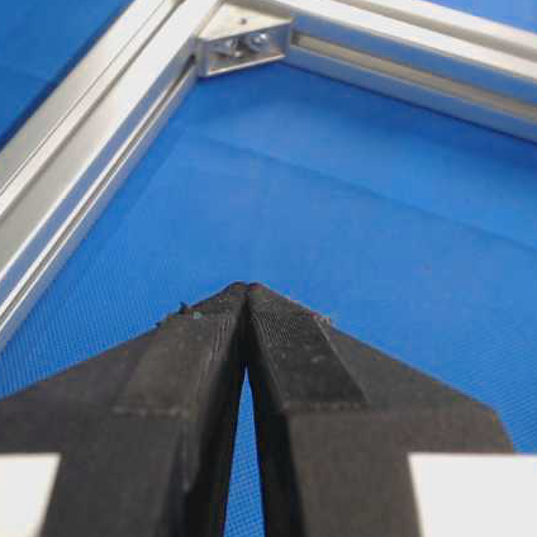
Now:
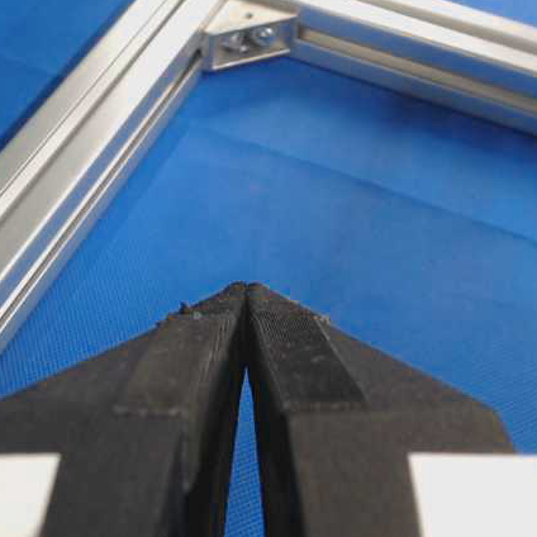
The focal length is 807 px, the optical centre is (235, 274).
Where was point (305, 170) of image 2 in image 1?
[299, 175]
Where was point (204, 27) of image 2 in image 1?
[198, 33]
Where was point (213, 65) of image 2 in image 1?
[207, 70]
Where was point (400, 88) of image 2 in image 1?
[394, 93]
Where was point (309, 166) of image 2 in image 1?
[303, 171]
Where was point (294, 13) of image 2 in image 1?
[288, 19]
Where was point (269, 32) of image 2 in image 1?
[263, 38]
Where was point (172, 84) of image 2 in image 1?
[168, 88]
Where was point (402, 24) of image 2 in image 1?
[395, 30]
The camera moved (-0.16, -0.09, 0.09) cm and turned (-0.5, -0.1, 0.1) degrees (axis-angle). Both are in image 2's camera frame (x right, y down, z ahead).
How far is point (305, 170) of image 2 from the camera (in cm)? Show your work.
Match in image 1: (299, 175)
Lens distortion: small
With the camera's turn undone = (299, 175) rotated by (0.5, 0.1, -0.1) degrees = (300, 168)
Parallax in x = 300 − 305 = -5 px, too small to triangulate
Depth by eye ≈ 30.4 cm
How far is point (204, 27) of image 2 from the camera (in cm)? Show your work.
Match in image 1: (198, 33)
Lens distortion: small
With the camera's turn undone = (198, 33) rotated by (0.5, 0.1, -0.1) degrees = (199, 25)
Parallax in x = 199 − 204 = -5 px, too small to triangulate
Depth by eye ≈ 31.4 cm
